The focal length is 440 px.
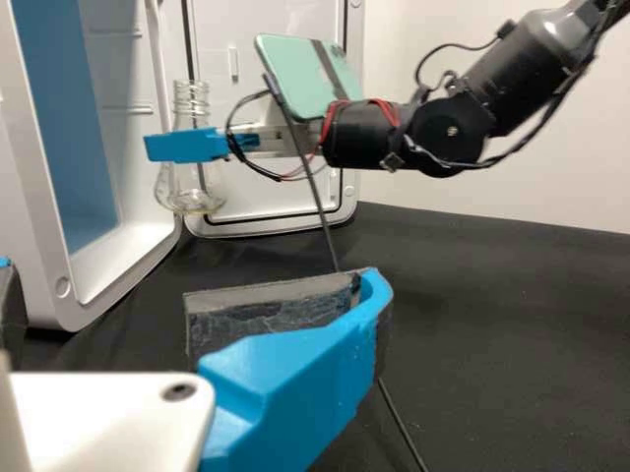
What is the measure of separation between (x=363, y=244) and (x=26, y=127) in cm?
42.9

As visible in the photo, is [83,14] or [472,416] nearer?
[472,416]

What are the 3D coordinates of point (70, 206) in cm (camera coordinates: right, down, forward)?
(-28.6, -3.5, 52.7)

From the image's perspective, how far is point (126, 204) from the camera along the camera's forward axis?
611 millimetres

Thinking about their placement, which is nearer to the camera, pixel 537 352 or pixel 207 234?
pixel 537 352

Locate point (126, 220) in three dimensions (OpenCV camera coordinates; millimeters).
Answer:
(-260, -23, 621)

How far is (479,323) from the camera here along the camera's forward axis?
0.456 meters

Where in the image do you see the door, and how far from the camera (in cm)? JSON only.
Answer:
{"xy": [215, 49], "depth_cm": 56.3}

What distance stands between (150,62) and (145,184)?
0.508ft

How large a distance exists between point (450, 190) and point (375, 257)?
0.800 feet

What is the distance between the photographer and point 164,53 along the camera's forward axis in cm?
54.3

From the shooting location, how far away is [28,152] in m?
0.349

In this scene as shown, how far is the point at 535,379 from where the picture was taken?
37.8 cm

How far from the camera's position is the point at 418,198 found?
2.561ft

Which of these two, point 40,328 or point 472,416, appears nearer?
point 472,416

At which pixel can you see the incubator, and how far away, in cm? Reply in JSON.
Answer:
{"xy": [109, 256], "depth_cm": 53.2}

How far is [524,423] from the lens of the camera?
0.333 m

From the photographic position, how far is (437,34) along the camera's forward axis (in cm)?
68.2

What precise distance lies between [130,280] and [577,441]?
1.476ft

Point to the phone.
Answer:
[310, 83]

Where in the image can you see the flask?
(189, 188)
